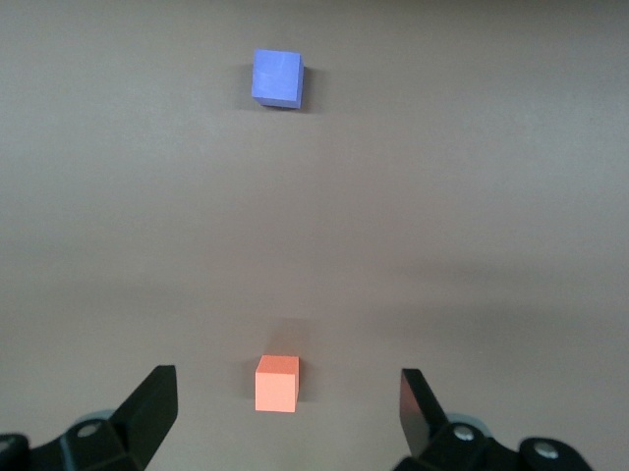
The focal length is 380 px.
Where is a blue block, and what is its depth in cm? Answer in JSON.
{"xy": [278, 69], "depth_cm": 49.0}
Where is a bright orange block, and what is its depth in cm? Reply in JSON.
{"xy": [278, 372], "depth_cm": 57.3}
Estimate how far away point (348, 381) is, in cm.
62.6
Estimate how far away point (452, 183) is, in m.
0.56
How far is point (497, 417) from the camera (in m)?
0.63
